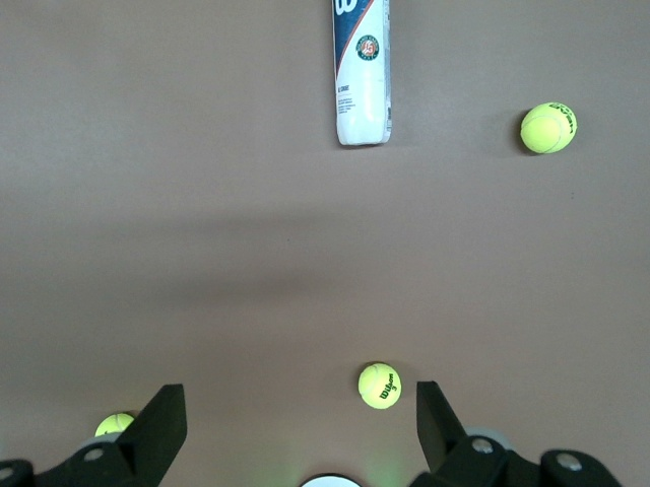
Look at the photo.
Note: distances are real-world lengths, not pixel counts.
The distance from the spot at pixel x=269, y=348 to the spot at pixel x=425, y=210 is 13.4 inches.
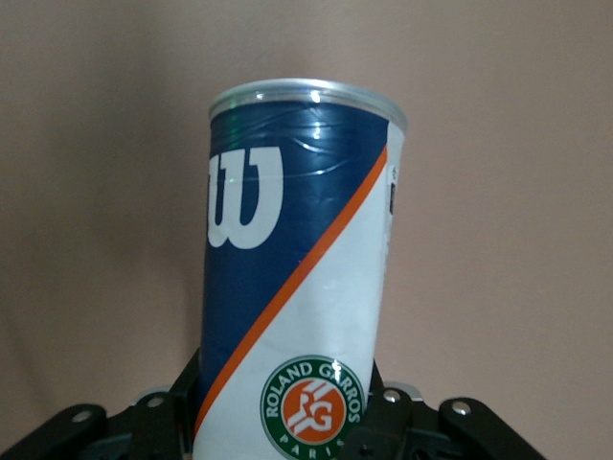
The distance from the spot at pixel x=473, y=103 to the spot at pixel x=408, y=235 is 4.1 inches.
